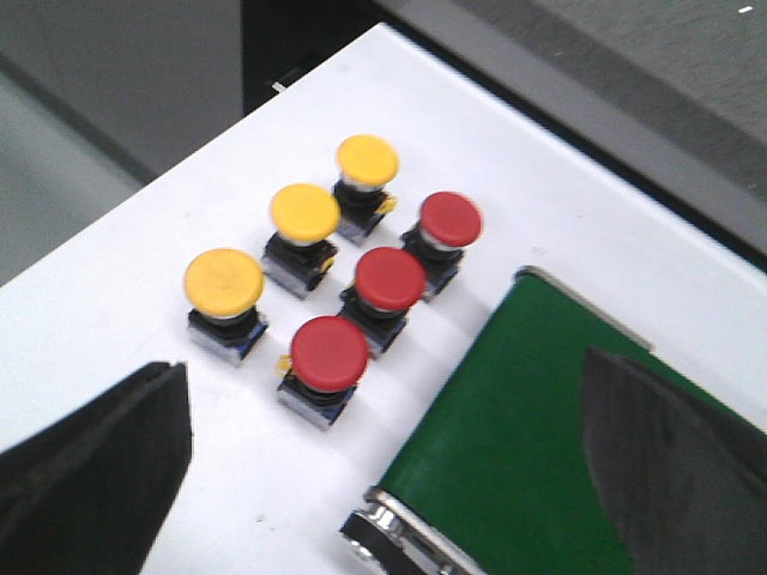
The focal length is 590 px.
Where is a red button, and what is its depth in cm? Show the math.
Position in the image: (328, 346)
Opposite edges: (290, 354), (367, 354)
Size in pixels = 367 − 290 = 77 px
Physical size ≈ 3.6 cm
Distance from the camera = focal length × physical size / size in pixels = 590 × 3.6 / 77 = 27.6 cm
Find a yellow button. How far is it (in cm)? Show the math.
Position in the image: (222, 278)
Opposite edges: (185, 282), (263, 282)
Size in pixels = 263 − 185 = 78 px
Physical size ≈ 3.7 cm
Distance from the camera = focal length × physical size / size in pixels = 590 × 3.7 / 78 = 28.0 cm
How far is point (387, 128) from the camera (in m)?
0.462
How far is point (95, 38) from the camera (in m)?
0.925
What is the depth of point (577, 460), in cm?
28.5
